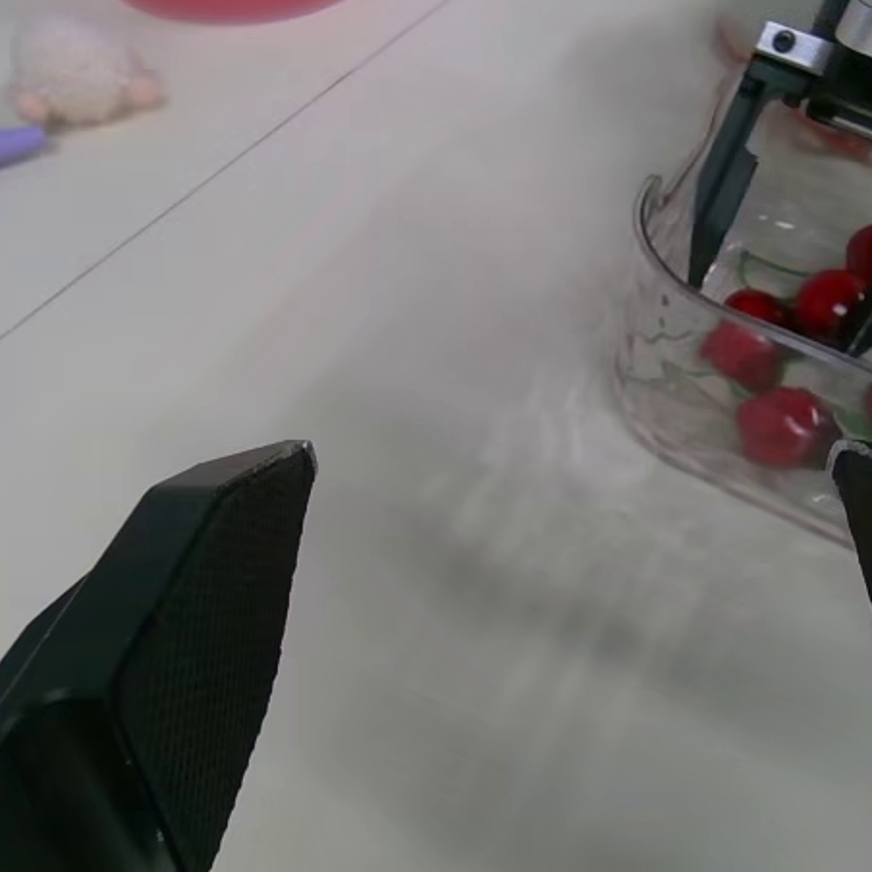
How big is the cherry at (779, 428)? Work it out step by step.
Physical size ≈ 2.8 cm
Edges: (739, 428), (838, 428)
Size in the image = 838 − 739 = 99 px
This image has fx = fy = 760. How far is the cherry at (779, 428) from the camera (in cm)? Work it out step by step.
Depth = focal length × physical size ÷ size in the image = 760 × 2.8 ÷ 99 = 21.5 cm
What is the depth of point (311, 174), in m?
0.334
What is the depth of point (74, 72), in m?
0.339
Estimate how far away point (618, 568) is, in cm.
22.2
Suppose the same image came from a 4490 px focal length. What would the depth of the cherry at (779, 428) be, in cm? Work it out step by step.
Depth = focal length × physical size ÷ size in the image = 4490 × 2.8 ÷ 99 = 127.0 cm
